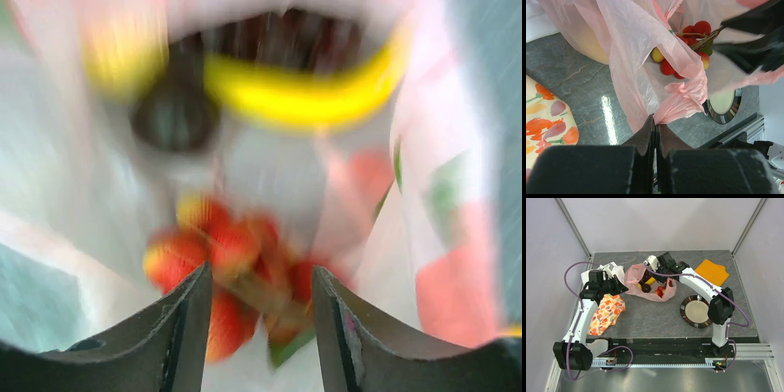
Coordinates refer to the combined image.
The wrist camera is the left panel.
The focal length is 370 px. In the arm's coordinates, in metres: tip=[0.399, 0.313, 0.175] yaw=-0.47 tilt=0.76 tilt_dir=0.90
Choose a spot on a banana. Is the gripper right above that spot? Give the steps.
Banana: at (305, 93)
Going straight down, the gripper lands at: (227, 227)
Offset right in the picture ≈ 0.051 m
Offset up in the picture ≈ 0.098 m
Picture right, in the arm's axes = (cos(yaw), sin(yaw)) = (cos(-0.47), sin(-0.47)) = (0.892, -0.453)
Picture up, in the arm's axes = (-sin(yaw), cos(yaw)) = (0.453, 0.892)
Move = offset right · picture right + offset up · picture up = 0.051 · (0.892, -0.453) + 0.098 · (0.453, 0.892) = (0.090, 0.064) m
Target = tip + move = (0.399, 0.313) + (0.090, 0.064) = (0.489, 0.377) m
Length of the move = √(0.090² + 0.064²) = 0.110 m
Lined up (within 0.02 m)? 0.110 ≥ 0.02, so no
